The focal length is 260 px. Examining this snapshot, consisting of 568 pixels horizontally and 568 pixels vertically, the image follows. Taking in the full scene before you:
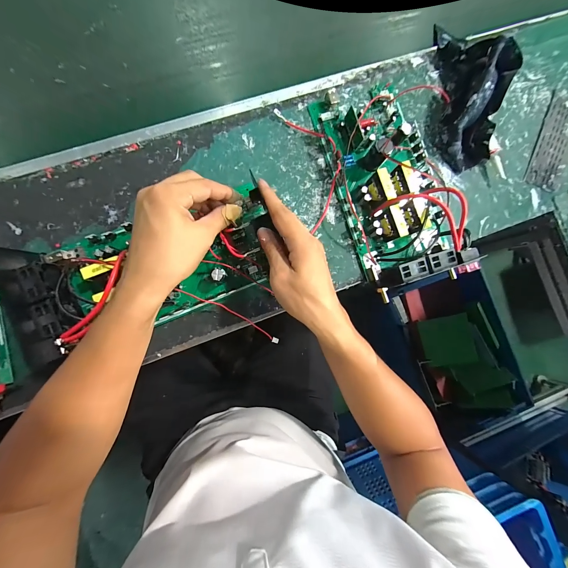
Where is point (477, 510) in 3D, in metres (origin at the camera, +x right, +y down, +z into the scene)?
(0.180, 0.211, 0.238)

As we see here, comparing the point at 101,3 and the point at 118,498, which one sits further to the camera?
the point at 118,498

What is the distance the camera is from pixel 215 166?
1.126 feet

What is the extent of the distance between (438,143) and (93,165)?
47.3 centimetres

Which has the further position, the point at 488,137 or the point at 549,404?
the point at 549,404

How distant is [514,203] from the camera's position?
38.0cm

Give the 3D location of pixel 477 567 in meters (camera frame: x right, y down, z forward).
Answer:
(0.147, 0.215, 0.194)

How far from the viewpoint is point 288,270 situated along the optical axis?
246 mm

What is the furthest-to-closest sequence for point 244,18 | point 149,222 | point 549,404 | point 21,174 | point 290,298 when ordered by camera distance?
point 549,404
point 244,18
point 21,174
point 290,298
point 149,222

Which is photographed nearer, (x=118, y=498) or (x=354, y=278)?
(x=354, y=278)

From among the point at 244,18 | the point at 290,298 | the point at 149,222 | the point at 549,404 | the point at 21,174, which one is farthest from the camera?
the point at 549,404

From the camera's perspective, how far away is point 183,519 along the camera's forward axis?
285mm

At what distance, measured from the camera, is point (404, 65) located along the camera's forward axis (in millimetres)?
375

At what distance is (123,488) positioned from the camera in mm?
1018

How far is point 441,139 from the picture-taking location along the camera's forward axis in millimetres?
368

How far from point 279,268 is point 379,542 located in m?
0.248

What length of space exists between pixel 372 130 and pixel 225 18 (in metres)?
0.264

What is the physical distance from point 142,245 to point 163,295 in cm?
4.7

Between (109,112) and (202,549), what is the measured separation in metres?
0.516

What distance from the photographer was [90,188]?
330 millimetres

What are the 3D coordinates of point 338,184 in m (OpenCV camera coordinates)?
(0.075, -0.136, 0.352)

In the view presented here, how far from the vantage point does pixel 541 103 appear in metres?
0.391

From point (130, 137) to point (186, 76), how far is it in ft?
0.404
